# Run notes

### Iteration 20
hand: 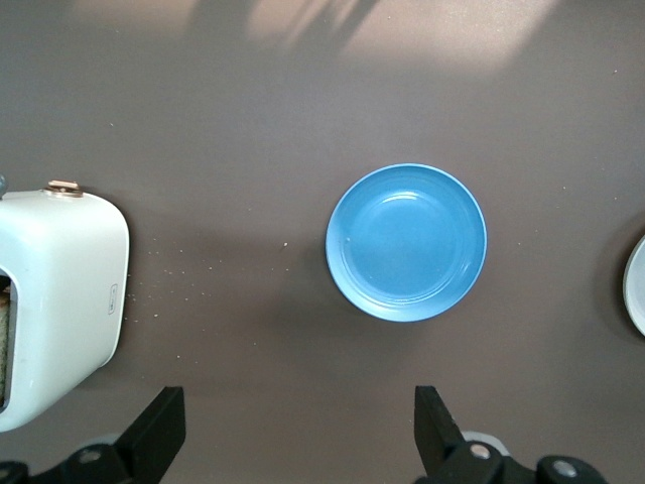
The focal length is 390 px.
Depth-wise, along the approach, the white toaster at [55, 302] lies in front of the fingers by 7.8in.
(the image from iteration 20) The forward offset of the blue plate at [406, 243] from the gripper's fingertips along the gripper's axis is 13.4in.
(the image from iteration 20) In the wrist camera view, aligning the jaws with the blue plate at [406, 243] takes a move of 4.4in to the right and 1.4in up.

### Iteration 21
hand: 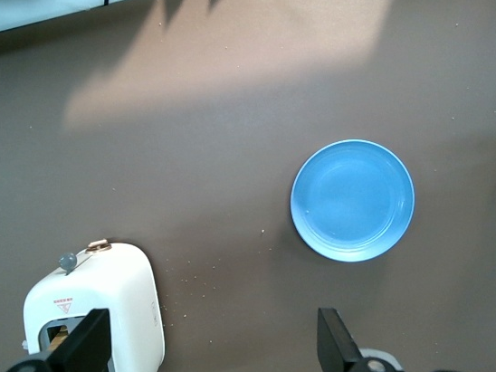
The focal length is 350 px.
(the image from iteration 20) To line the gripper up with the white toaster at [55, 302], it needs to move 9.6in to the left.
